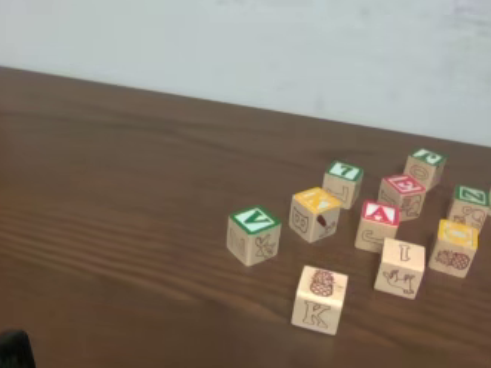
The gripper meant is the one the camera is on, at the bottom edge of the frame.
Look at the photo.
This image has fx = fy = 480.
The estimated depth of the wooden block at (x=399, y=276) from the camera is 13.6 inches.
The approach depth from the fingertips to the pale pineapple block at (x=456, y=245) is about 9.4 inches.
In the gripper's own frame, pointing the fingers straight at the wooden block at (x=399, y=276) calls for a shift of 3.9 inches to the right and 5.4 inches down.
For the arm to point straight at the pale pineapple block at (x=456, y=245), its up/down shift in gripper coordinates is 5.1 inches down.
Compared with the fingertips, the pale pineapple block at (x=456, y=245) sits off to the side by 5.8 inches to the right.
